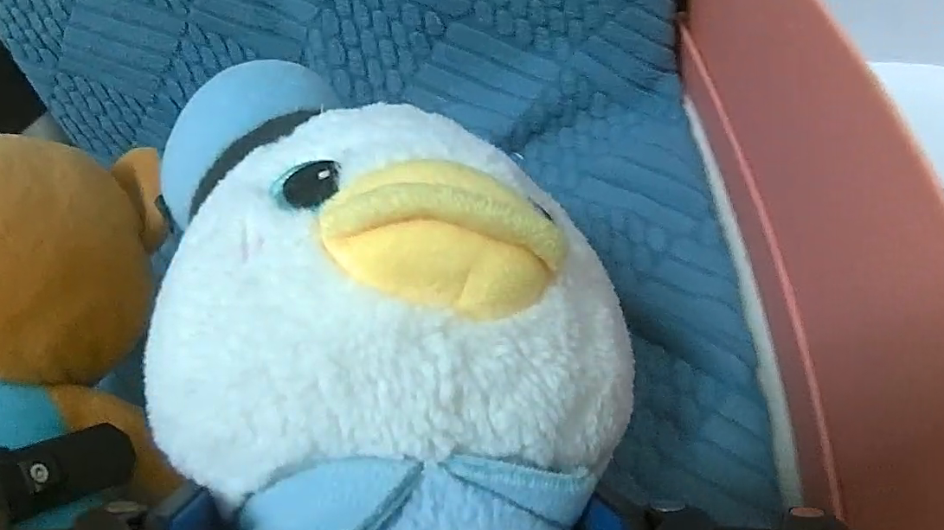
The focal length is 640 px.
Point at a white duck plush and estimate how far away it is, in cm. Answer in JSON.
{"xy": [390, 362], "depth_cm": 10.5}
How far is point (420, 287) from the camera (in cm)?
10.8
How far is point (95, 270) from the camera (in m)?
0.202
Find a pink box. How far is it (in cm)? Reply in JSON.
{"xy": [915, 429], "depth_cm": 10.4}
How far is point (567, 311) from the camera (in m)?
0.112
